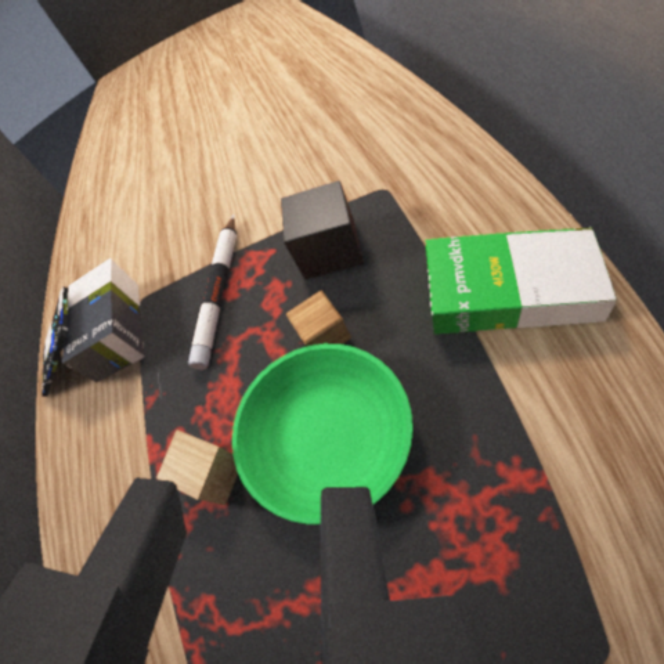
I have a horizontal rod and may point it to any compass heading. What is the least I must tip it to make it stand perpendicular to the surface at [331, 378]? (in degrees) 55
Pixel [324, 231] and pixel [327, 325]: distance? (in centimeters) 6.4
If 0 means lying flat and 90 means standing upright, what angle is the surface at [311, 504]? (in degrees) 44
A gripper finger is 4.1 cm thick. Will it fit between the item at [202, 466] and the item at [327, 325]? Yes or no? yes
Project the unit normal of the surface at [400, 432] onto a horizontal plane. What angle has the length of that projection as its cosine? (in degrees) 38
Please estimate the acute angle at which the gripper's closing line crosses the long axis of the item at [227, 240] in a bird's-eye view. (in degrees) 85
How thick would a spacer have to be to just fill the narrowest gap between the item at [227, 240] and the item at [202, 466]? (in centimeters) 5.6
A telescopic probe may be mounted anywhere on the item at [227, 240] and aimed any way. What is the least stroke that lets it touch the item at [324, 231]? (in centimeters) 5.8
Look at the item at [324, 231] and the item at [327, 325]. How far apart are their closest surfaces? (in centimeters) 3.3
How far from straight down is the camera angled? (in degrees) 32
